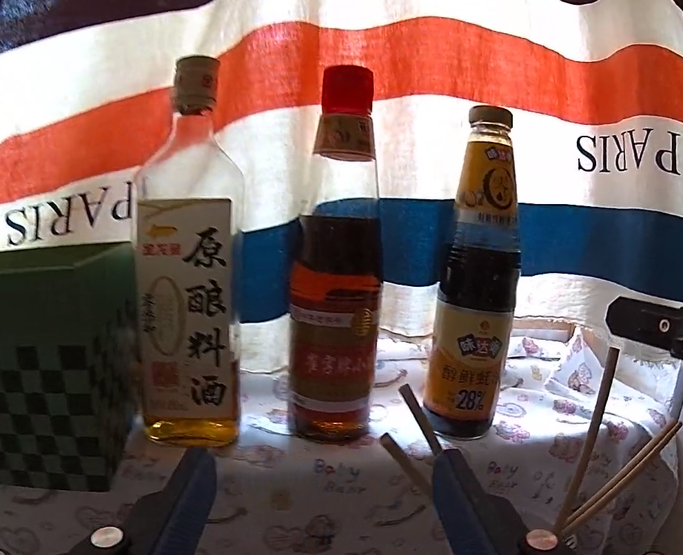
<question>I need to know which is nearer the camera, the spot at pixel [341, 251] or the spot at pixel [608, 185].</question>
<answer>spot at pixel [341, 251]</answer>
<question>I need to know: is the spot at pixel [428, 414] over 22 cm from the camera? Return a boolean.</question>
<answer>True</answer>
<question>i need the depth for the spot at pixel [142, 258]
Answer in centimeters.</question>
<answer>23.0</answer>
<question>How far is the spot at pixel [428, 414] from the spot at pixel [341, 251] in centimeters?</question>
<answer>14.2</answer>
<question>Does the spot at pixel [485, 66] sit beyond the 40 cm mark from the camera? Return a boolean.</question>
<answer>False</answer>
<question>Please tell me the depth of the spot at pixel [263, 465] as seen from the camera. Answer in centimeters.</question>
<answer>24.4</answer>
